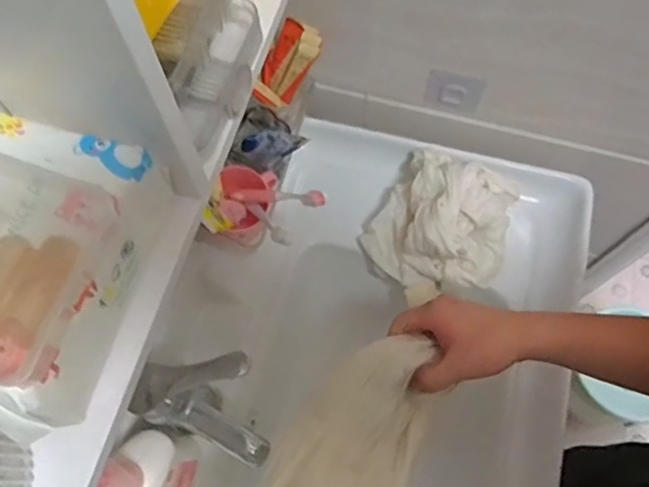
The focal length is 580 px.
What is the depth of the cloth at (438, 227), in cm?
72.9
